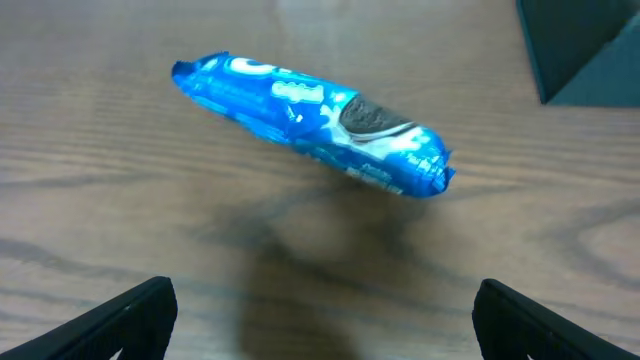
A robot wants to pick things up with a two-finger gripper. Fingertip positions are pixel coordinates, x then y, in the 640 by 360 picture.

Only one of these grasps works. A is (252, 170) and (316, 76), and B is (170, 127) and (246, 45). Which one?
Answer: A

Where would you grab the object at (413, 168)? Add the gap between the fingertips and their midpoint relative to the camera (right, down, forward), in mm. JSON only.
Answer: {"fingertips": [[288, 186], [351, 86]], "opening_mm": 88, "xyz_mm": [0, -32, 221]}

